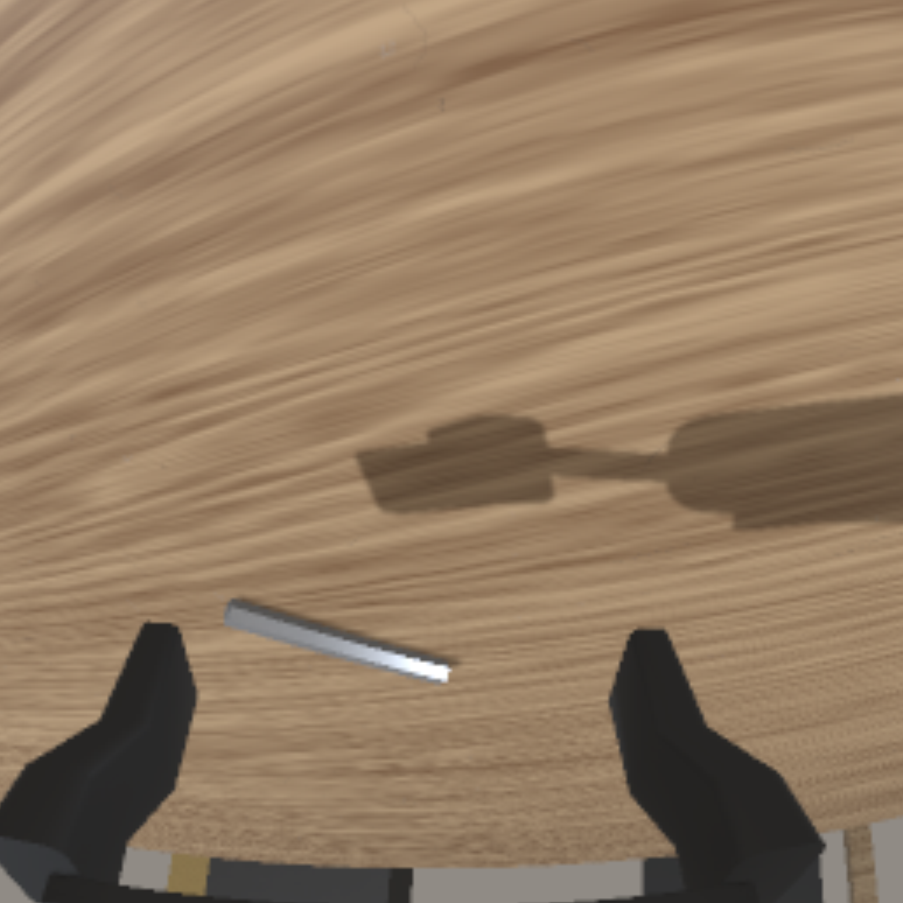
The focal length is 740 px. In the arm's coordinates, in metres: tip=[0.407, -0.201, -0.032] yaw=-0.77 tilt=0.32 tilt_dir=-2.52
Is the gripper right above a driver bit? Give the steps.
Driver bit: pixel (334, 642)
Where the gripper would land: (418, 473)
Gap right in the picture: about -0.023 m
Gap up in the picture: about -0.084 m
Picture right, in the arm's axes = (cos(yaw), sin(yaw)) = (cos(-0.77), sin(-0.77)) = (0.718, -0.696)
Picture up, in the arm's axes = (-sin(yaw), cos(yaw)) = (0.696, 0.718)
Move = gap right * picture right + gap up * picture up = -0.023 * (0.718, -0.696) + (-0.084) * (0.696, 0.718) = (-0.075, -0.044) m
New position = tip + move = (0.407, -0.201) + (-0.075, -0.044) = (0.332, -0.245) m
Length of the move = sqrt((-0.075)^2 + (-0.044)^2) = 0.087 m
Lined up (within 0.02 m)? 0.087 >= 0.02, so no
